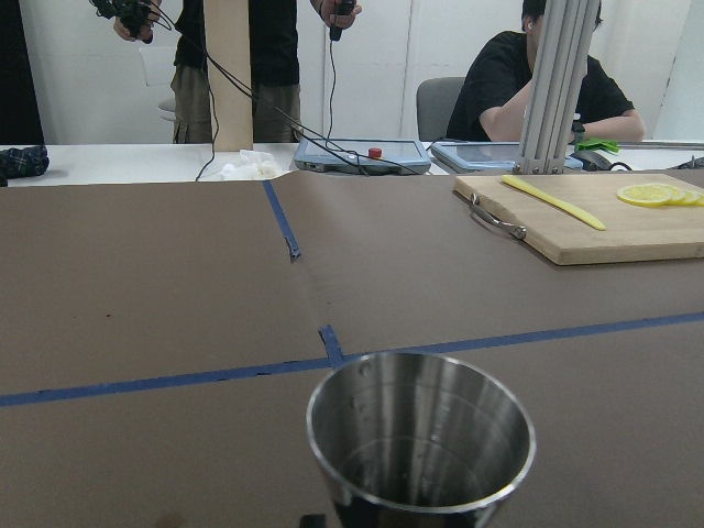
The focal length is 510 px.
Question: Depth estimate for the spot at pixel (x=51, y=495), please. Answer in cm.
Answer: Looks like 22.4 cm.

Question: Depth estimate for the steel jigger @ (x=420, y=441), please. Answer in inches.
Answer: 6.0 in from the camera.

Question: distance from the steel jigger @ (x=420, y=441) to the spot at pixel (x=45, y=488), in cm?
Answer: Best guess: 18.0 cm.

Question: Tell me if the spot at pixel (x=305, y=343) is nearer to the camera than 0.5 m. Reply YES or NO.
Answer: YES

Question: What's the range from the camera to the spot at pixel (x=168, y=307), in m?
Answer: 0.371 m.

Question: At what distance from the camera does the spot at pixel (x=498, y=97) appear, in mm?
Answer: Approximately 1416 mm.

